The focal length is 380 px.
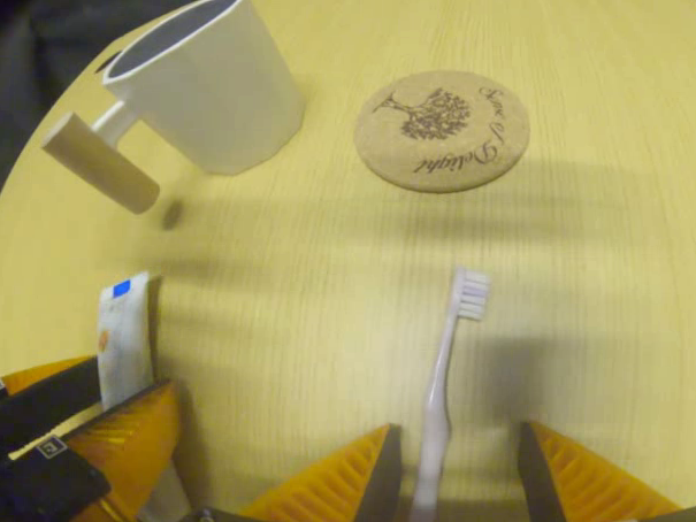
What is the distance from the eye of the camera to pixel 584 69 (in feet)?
0.576

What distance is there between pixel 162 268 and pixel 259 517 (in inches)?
6.20

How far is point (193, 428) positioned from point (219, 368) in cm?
3.9

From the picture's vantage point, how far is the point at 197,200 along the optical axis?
204mm

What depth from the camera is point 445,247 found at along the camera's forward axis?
0.505 feet

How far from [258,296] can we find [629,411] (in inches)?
6.71

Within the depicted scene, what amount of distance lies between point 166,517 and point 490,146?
0.270 m

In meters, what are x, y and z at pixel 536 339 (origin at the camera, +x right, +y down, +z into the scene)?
(0.072, 0.033, 0.130)

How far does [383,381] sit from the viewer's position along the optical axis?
14.2cm

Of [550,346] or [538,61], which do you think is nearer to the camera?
[550,346]

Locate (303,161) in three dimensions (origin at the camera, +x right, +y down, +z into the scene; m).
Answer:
(-0.025, -0.059, 0.191)

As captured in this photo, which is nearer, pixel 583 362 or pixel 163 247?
pixel 583 362

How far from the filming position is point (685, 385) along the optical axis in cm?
10.3

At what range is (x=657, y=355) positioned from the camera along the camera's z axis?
112 millimetres

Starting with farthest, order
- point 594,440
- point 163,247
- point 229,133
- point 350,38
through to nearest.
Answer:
point 350,38
point 163,247
point 229,133
point 594,440

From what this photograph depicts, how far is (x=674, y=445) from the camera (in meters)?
0.095

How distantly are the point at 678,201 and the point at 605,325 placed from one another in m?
0.086

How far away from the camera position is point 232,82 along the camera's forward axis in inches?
5.53

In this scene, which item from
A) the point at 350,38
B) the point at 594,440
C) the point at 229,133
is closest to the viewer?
the point at 594,440

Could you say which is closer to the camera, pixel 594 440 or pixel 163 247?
pixel 594 440

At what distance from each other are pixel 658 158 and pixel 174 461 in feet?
1.016

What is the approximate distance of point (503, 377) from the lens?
12.9cm

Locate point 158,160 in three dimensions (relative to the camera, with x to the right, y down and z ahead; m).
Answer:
(-0.134, -0.082, 0.230)
